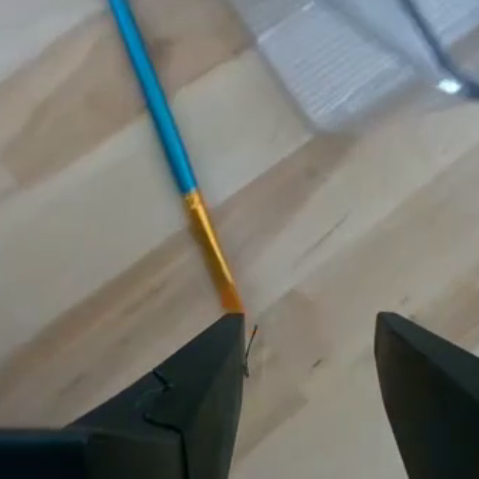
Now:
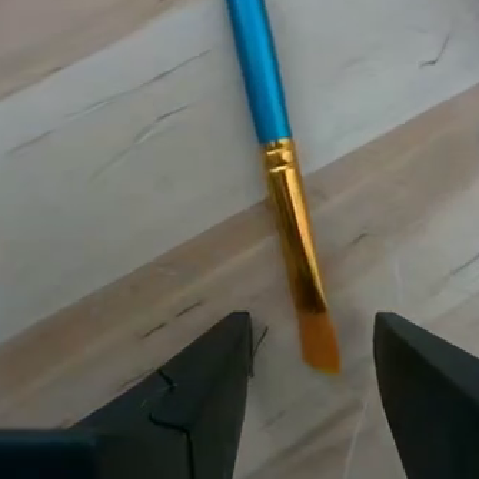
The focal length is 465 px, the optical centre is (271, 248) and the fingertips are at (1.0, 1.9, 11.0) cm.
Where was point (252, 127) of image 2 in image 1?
[176, 185]
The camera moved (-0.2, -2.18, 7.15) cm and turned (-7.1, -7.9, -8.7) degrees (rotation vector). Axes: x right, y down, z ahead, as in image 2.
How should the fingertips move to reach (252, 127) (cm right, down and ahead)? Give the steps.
Same point in image 1: (176, 185)
Lens distortion: small
Corrected for the turn = (176, 185) rotated by (7.1, 7.9, 8.7) degrees = (255, 118)
Parallax in y = 118 - 127 = -9 px, too small to triangulate
Depth: about 9.6 cm
Right of the camera = (x - centre x) * depth / focal length = (252 - 271) * 9.6 / 465 = -0.4 cm
Down from the camera = (y - centre y) * depth / focal length = (127 - 248) * 9.6 / 465 = -2.5 cm
From the fingertips = (right, down, depth) - fingertips = (-0.4, -2.5, 9.6) - (1.0, 1.9, 11.0) = (-1.4, -4.4, -1.4) cm
If I closed now, would that point be between the fingertips? no
